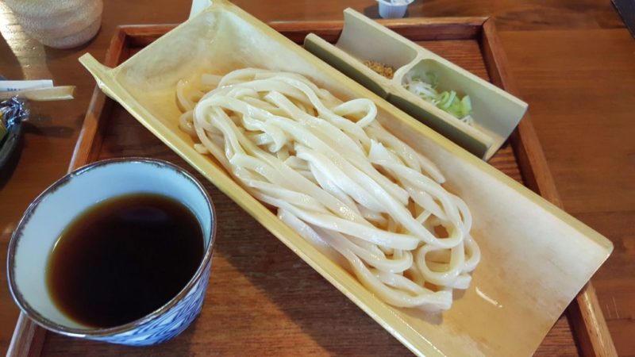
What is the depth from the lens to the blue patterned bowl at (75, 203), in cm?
19.3
